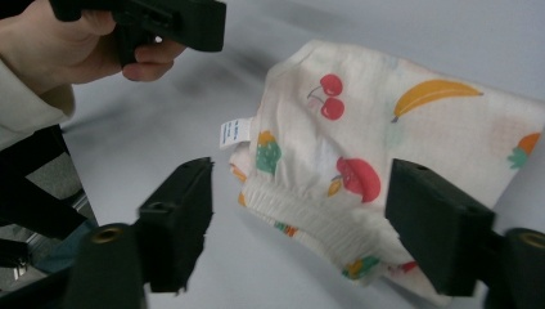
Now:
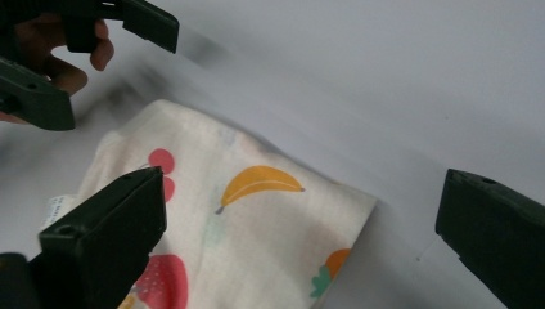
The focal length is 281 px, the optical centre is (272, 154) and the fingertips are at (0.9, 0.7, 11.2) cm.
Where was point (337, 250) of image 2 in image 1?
[527, 135]
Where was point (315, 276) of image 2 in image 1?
[509, 155]
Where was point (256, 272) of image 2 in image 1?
[445, 160]
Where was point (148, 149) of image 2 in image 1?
[318, 76]
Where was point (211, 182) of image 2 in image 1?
[382, 99]
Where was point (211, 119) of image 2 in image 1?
[371, 49]
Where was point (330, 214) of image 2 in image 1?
[514, 110]
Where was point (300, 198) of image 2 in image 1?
[479, 101]
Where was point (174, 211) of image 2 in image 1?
[347, 125]
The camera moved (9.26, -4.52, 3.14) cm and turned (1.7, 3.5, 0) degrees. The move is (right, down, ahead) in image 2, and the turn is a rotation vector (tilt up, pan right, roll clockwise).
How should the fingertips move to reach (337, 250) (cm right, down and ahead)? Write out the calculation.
In image 1: (527, 135)
Lens distortion: small
Without the rotation = (527, 135) rotated by (-1.7, -3.5, 0) degrees = (497, 144)
Parallax in x = 497 - 337 = 160 px
Pixels from centre = 497 - 272 = 225 px
Depth = (focal length * move right - pixels from centre * move ahead) / parallax = (281 * 9.26 - 225 * 3.14) / 160 = (2602.06 - 706.5) / 160 = 1895.56 / 160 = 11.8 cm
Right of the camera = (x - centre x) * depth / focal length = (337 - 272) * 11.8 / 281 = 2.7 cm
Down from the camera = (y - centre y) * depth / focal length = (250 - 154) * 11.8 / 281 = 4.0 cm
From the fingertips = (right, down, depth) - fingertips = (2.7, 4.0, 11.8) - (0.9, 0.7, 11.2) = (1.8, 3.3, 0.6) cm
Would the fingertips close on that exact spot? no
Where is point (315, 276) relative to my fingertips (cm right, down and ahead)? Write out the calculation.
In image 1: (509, 155)
Lens distortion: small
Without the rotation = (509, 155) rotated by (-1.7, -3.5, 0) degrees = (481, 163)
Parallax in x = 481 - 315 = 166 px
Pixels from centre = 481 - 272 = 209 px
Depth = (focal length * move right - pixels from centre * move ahead) / parallax = (281 * 9.26 - 209 * 3.14) / 166 = (2602.06 - 656.26) / 166 = 1945.8 / 166 = 11.7 cm
Right of the camera = (x - centre x) * depth / focal length = (315 - 272) * 11.7 / 281 = 1.8 cm
Down from the camera = (y - centre y) * depth / focal length = (276 - 154) * 11.7 / 281 = 5.1 cm
From the fingertips = (right, down, depth) - fingertips = (1.8, 5.1, 11.7) - (0.9, 0.7, 11.2) = (0.9, 4.4, 0.5) cm
Would the fingertips close on that exact spot? no
